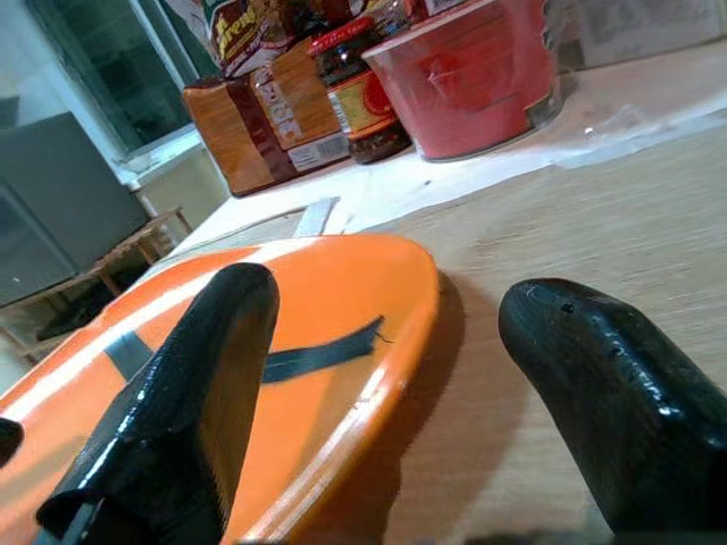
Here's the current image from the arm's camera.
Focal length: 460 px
Compare the depth of the spot at (709,210) and the spot at (442,193). Which is farther? Reply in plain English.
the spot at (442,193)
Is the spot at (206,361) or the spot at (485,319) the nearer one? Reply in plain English.
Going with the spot at (206,361).
What's the range from the camera to the spot at (369,169)? Use cm. Reply in plain English.
Close to 38.8 centimeters.
Depth estimate for the spot at (585,385), please. Use cm. Reply in plain English.
About 7.6 centimeters.
What's the camera depth reading for the spot at (595,22)? Use cm. Reply in plain English.
Close to 33.6 centimeters.
